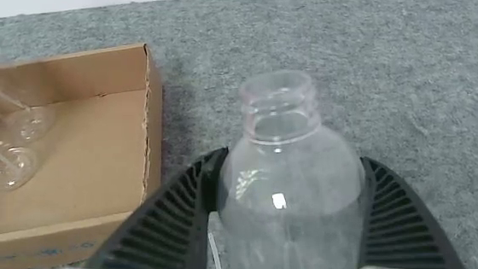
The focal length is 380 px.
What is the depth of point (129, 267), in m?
0.078
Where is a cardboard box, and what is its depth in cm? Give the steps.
Position in the image: (98, 171)
Edge pixels: (80, 53), (80, 260)
Size in pixels = 260 − 53 = 207 px
Actual size ≈ 16.4 cm
Depth = focal length × actual size / size in pixels = 380 × 16.4 / 207 = 30.1 cm
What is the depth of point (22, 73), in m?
0.327
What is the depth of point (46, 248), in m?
0.238
